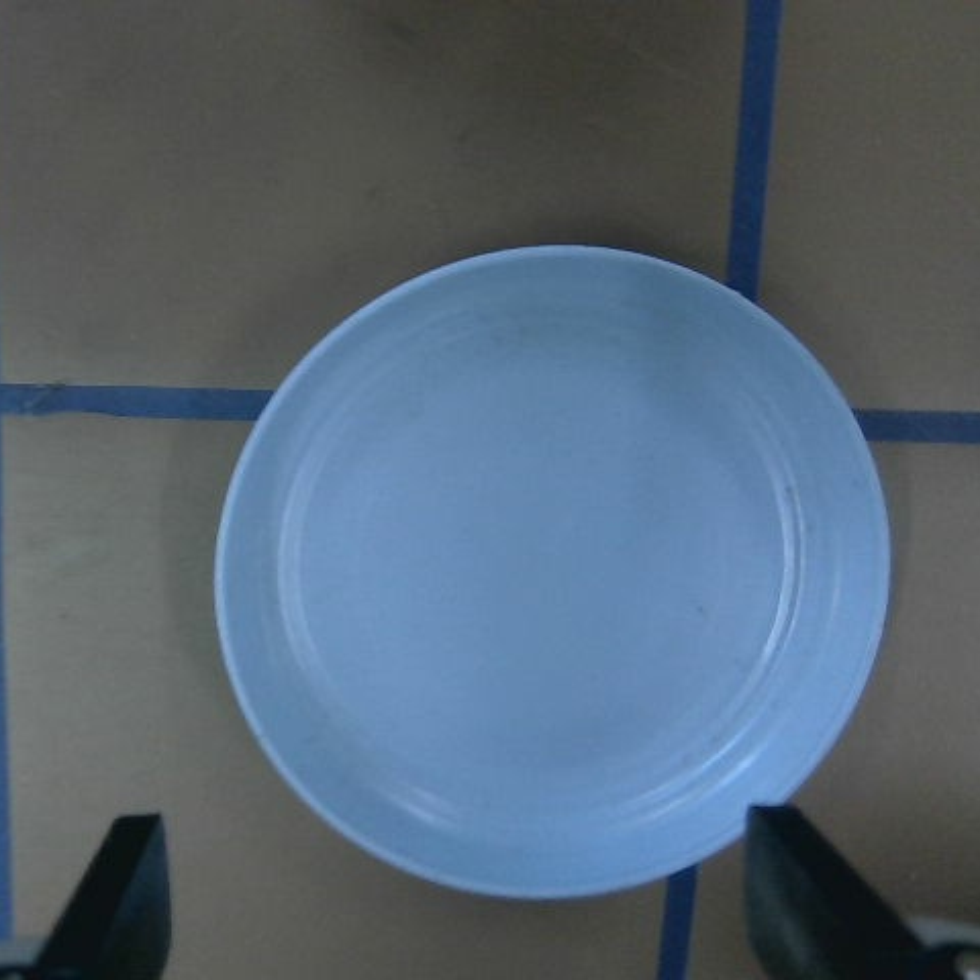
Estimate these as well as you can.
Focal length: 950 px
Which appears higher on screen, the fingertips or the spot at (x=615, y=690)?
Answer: The spot at (x=615, y=690).
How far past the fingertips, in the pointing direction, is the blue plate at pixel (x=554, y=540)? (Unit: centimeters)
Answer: 14.6 cm.
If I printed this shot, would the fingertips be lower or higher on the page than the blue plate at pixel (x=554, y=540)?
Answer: Lower.
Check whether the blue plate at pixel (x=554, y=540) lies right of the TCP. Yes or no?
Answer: Yes.
